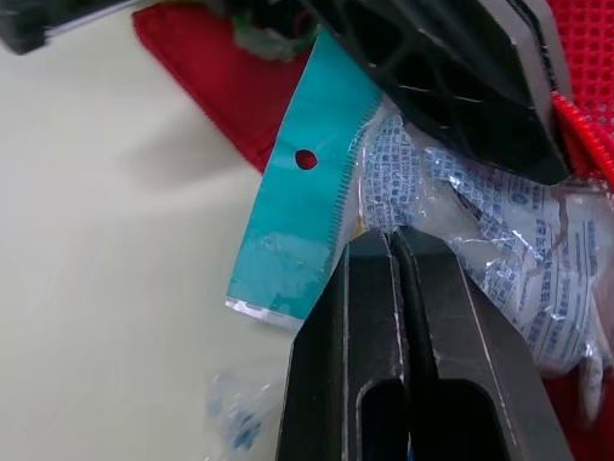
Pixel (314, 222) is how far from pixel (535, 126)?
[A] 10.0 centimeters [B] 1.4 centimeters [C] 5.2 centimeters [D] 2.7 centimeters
[C]
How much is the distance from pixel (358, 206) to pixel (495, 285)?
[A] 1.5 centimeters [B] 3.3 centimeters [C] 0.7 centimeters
[B]
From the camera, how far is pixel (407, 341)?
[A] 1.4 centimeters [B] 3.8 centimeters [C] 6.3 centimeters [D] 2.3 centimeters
[C]
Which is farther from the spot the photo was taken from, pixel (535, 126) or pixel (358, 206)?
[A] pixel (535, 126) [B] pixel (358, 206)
[B]
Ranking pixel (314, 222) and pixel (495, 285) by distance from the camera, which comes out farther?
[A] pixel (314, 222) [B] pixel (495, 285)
[A]
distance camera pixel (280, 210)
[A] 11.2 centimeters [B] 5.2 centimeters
[A]
